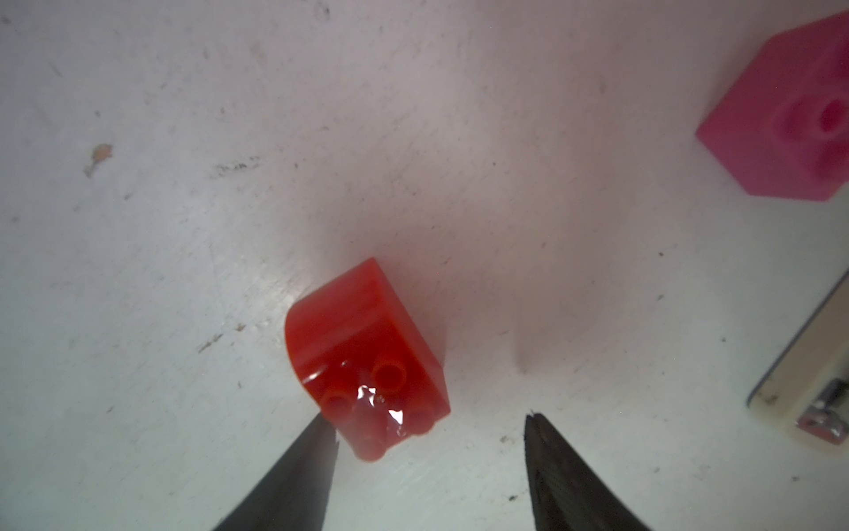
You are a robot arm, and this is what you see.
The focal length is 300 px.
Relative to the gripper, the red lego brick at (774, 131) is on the right.
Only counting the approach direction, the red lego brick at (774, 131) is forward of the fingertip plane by 2.1 centimeters.
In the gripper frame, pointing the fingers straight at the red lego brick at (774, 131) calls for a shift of 9.1 centimeters right and 8.1 centimeters up.
